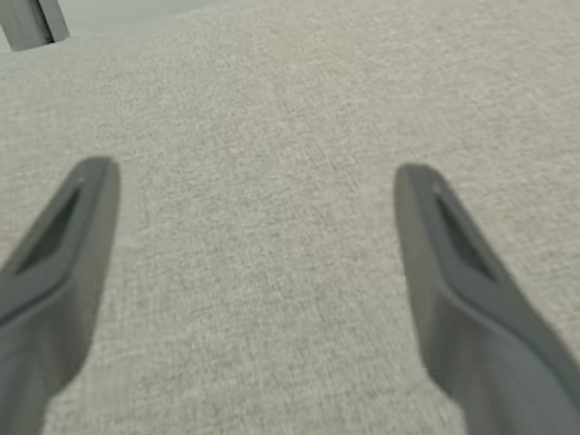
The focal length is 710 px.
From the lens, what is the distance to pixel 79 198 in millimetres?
96

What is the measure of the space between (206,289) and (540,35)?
0.209 meters

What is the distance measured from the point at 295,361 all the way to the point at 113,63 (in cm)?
23.5

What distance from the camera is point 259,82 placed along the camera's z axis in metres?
0.328

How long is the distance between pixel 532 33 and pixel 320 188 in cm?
14.8

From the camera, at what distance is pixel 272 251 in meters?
0.239

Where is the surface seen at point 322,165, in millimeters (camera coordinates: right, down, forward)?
(13, -21, 270)

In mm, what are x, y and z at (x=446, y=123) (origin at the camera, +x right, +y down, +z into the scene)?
(63, -38, 282)

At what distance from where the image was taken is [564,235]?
9.01 inches

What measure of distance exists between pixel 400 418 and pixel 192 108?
0.588 feet

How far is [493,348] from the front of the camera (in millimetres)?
79

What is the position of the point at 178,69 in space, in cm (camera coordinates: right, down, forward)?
(-5.8, -7.7, 35.5)

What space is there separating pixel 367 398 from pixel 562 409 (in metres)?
0.128

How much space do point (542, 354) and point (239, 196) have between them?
191 millimetres

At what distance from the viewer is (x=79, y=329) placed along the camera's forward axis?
86 mm

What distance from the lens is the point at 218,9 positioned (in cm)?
43.2

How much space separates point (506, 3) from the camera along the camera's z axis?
0.360m

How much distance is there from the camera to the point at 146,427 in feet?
0.644
